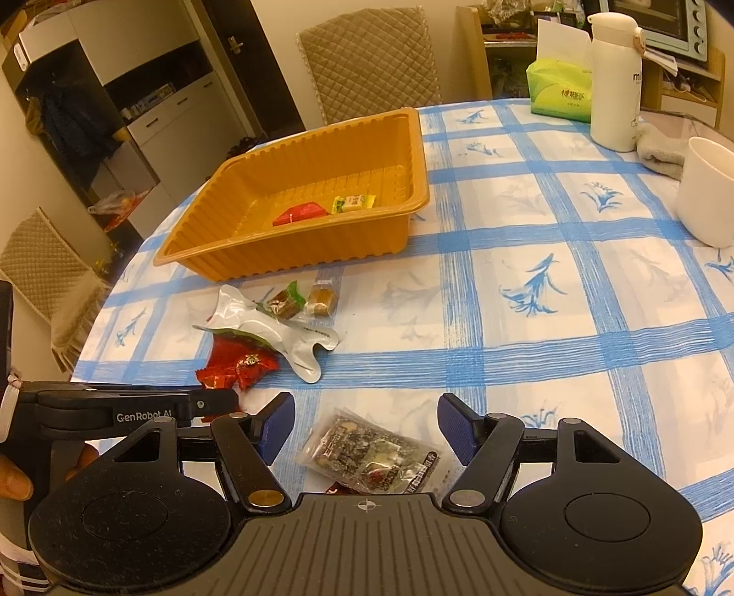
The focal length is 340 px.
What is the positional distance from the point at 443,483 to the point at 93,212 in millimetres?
2509

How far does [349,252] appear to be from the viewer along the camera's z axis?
0.979 ft

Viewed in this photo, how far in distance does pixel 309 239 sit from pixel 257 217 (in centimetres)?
17.9

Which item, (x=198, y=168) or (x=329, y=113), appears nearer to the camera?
(x=329, y=113)

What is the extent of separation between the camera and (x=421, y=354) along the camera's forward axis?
233 mm

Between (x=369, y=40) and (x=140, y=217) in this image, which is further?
(x=140, y=217)

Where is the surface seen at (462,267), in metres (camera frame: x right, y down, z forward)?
(0.078, -0.041, 0.269)

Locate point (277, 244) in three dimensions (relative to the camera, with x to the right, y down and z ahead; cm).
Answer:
(-7.7, -6.3, 28.6)

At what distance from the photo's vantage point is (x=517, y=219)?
286 mm

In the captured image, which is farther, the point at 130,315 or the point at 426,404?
the point at 130,315

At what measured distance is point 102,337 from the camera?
378 millimetres

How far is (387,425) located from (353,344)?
70 mm

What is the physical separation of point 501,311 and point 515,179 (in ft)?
0.59

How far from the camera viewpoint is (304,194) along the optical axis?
16.32 inches

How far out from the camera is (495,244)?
0.900ft

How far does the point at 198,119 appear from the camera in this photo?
7.122ft

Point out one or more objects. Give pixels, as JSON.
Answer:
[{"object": "clear snack packet", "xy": [372, 458]}, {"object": "yellow-green candy", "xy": [351, 203]}, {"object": "red packet", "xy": [298, 213]}]

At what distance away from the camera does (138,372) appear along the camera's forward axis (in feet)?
1.01
